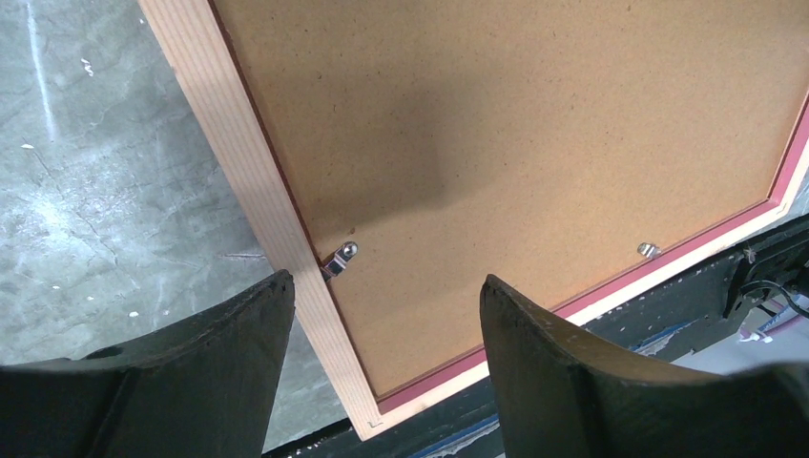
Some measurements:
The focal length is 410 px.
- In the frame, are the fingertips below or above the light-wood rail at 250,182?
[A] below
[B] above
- [A]
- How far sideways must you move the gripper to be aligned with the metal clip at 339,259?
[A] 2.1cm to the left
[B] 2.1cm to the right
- [A]
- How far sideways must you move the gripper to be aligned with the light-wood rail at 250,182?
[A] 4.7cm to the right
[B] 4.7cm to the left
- [B]
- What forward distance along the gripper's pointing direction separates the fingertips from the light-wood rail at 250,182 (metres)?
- 0.022m
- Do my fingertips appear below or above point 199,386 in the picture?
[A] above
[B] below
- [A]
